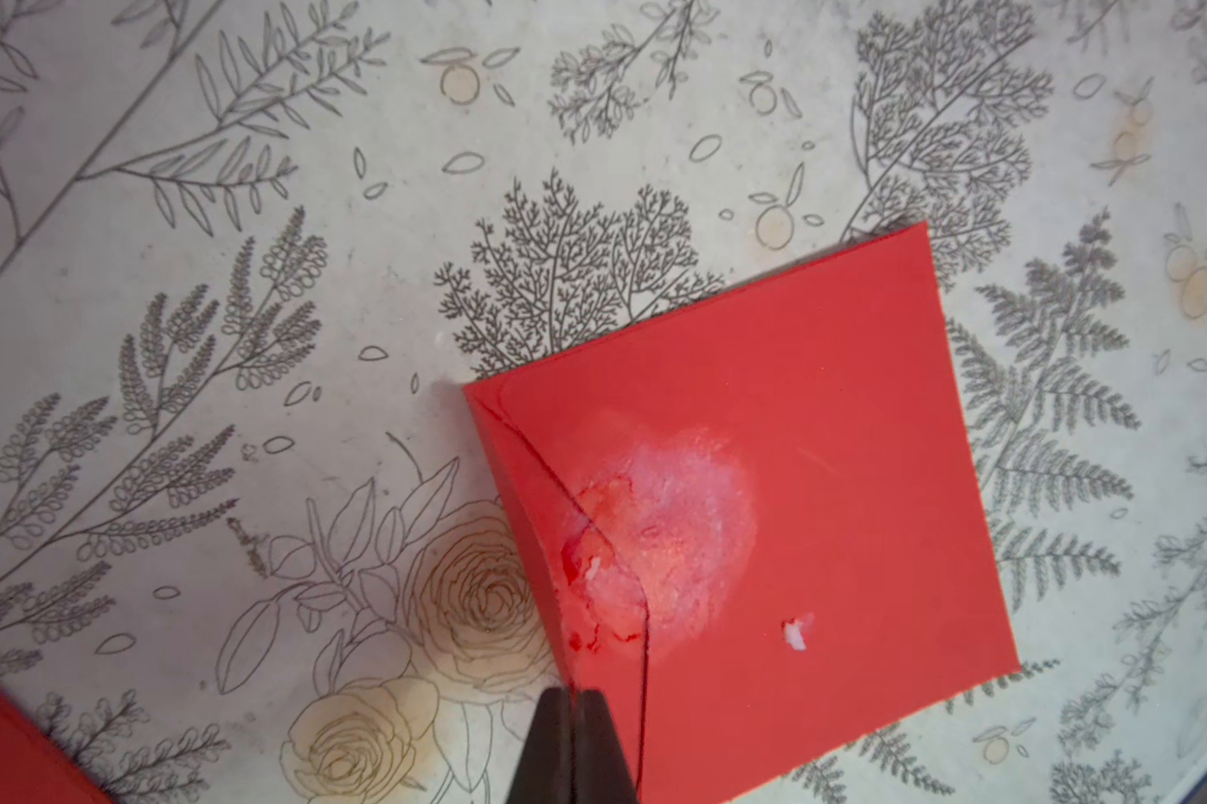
(1) Would the square red paper envelope at x=812, y=424 make it through a 23 centimeters-wide passage? Return a boolean.
Solution: true
(2) What distance separates the square red paper envelope at x=812, y=424 from the camera?
Solution: Approximately 13 centimeters.
